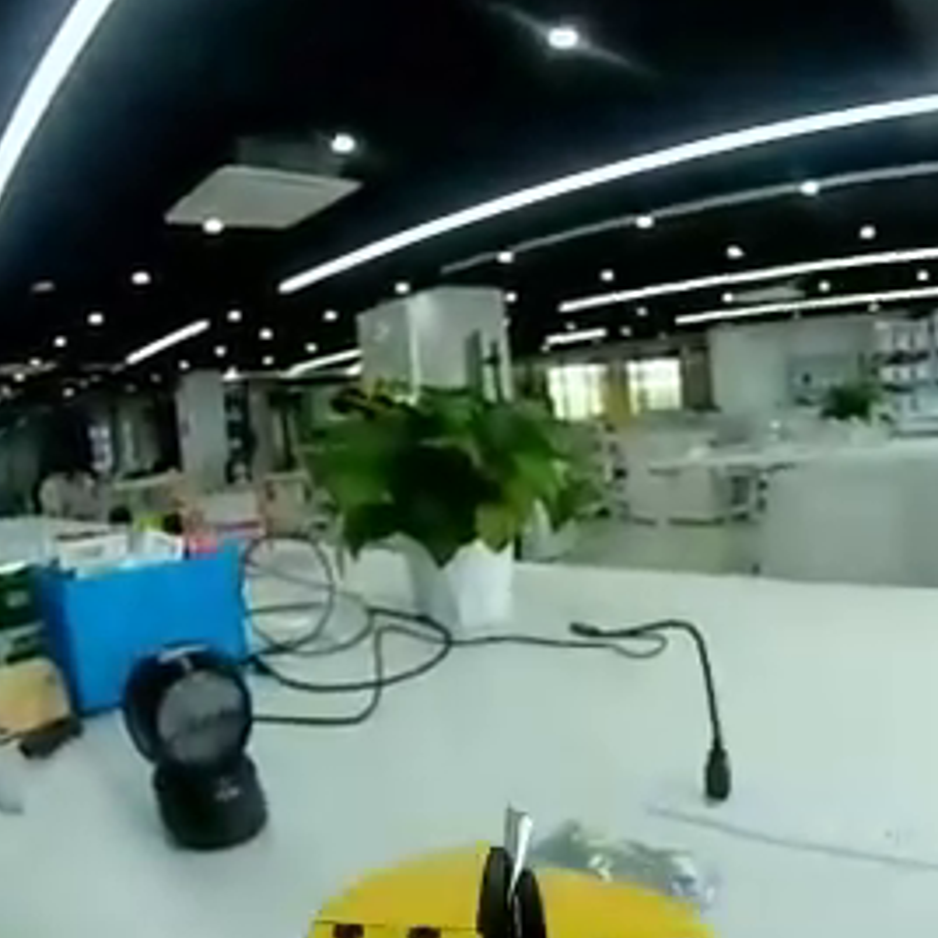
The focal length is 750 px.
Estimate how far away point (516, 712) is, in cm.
65.7
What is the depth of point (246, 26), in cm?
251.8
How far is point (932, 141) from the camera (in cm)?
390.5
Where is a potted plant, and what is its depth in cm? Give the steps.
Location: (439, 474)
Opposite edges: (317, 438), (521, 531)
Apparent span = sqrt((521 - 317)**2 + (531 - 438)**2) = 224 px
Real span ~ 28.0 cm
Depth = focal length * real span / apparent span = 750 * 28.0 / 224 = 93.8 cm
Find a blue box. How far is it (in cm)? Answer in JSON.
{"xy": [110, 617], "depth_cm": 67.9}
